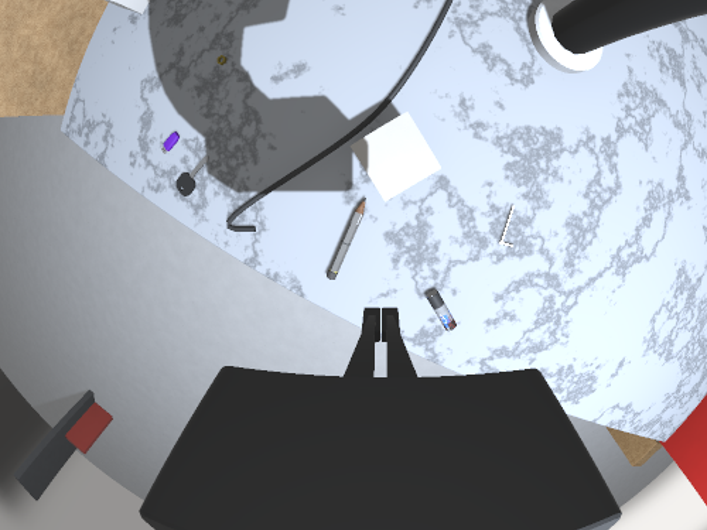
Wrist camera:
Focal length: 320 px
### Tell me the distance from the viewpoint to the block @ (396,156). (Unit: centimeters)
About 24.0 centimeters.

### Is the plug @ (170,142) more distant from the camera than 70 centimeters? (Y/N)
N

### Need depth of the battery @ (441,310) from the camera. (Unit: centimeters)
It's 32.8 centimeters away.

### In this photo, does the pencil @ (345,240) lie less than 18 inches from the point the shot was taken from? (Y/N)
Y

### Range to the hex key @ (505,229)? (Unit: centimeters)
30.2 centimeters.

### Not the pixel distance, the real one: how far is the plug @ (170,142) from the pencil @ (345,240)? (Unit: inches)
Around 9.1 inches, point to point.

